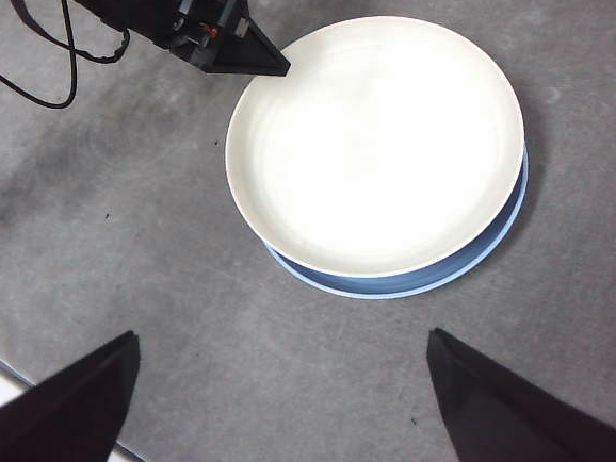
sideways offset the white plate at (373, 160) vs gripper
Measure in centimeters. Right by 6.9 cm.
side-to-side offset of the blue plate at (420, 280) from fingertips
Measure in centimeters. Right by 9.0 cm.
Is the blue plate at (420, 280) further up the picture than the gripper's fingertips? Yes.
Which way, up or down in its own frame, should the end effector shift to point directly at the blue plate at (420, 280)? Down.
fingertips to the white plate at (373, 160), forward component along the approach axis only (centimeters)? 25.8 cm.
